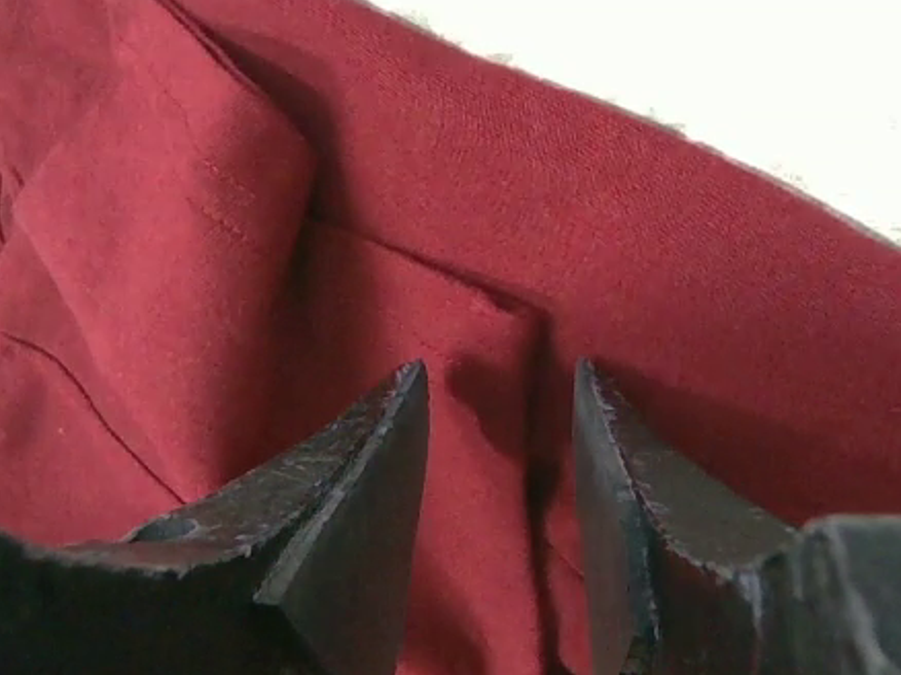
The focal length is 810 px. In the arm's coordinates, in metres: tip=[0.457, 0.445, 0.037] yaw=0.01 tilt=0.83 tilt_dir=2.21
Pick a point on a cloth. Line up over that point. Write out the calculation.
Cloth: pixel (251, 196)
Going straight down, the gripper lands at: (499, 383)
Error right in the image ~ -0.044 m
Error up in the image ~ 0.033 m
Image right, in the arm's axes = (cos(yaw), sin(yaw)) = (cos(0.01), sin(0.01)) = (1.000, 0.010)
Image up, in the arm's axes = (-sin(yaw), cos(yaw)) = (-0.010, 1.000)
Move = error right * image right + error up * image up = -0.044 * (1.000, 0.010) + 0.033 * (-0.010, 1.000) = (-0.044, 0.033) m
Target = tip + move = (0.457, 0.445) + (-0.044, 0.033) = (0.413, 0.478) m
Distance to move = sqrt((-0.044)**2 + 0.033**2) = 0.055 m
Already lined up (within 0.02 m)? 0.055 >= 0.02, so no
